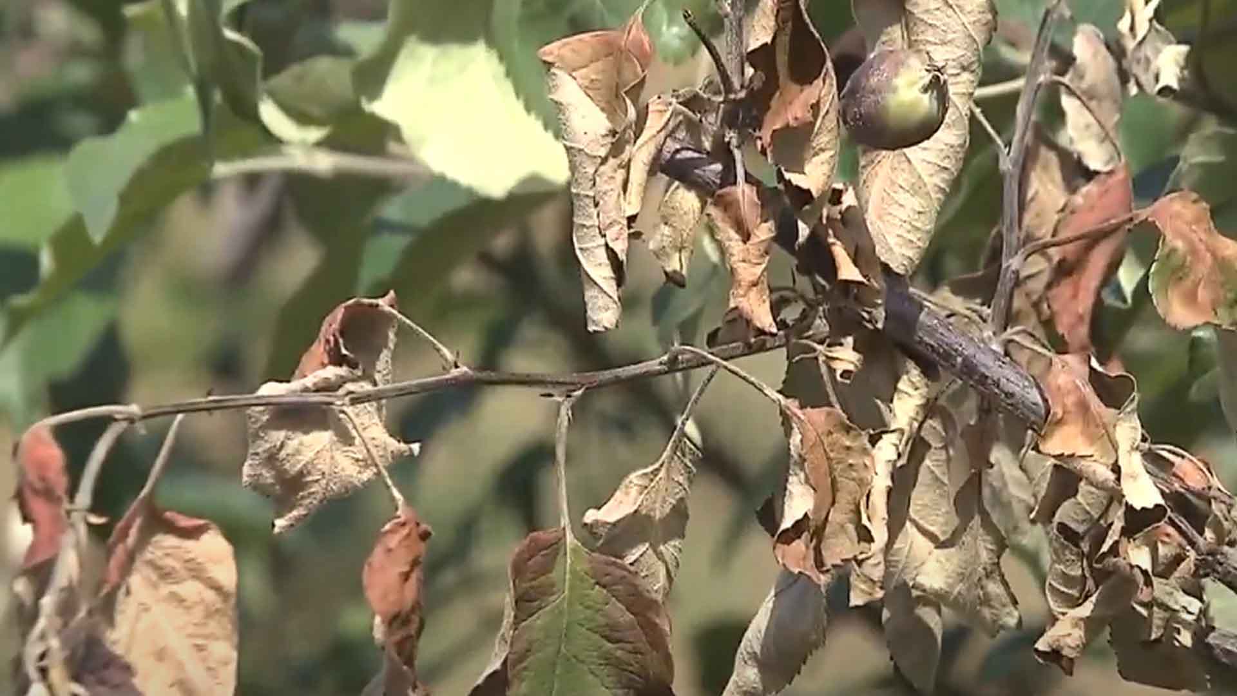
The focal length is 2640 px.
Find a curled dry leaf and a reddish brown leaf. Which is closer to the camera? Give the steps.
Curled dry leaf: at (598, 150), depth ≈ 52.1 cm
Reddish brown leaf: at (1087, 255), depth ≈ 58.3 cm
Compare the depths: 52.1 < 58.3
Answer: curled dry leaf
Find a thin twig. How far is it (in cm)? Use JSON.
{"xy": [447, 379], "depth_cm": 52.3}
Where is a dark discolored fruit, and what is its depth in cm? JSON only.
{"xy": [895, 99], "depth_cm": 50.6}
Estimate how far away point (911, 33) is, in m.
0.533
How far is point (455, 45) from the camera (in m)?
0.692
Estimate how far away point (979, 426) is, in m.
0.559
